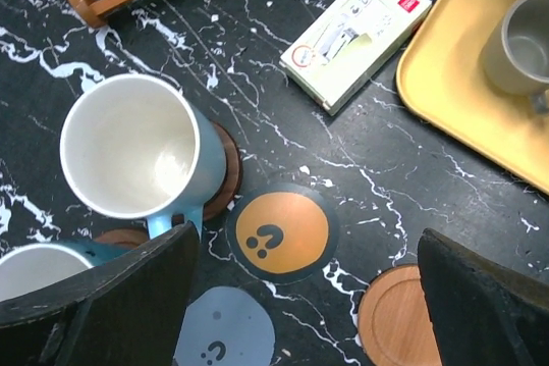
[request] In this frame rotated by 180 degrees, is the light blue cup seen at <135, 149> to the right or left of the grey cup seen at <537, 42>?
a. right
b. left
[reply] a.
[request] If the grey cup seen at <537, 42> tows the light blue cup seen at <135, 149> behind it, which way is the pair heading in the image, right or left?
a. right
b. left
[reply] a.
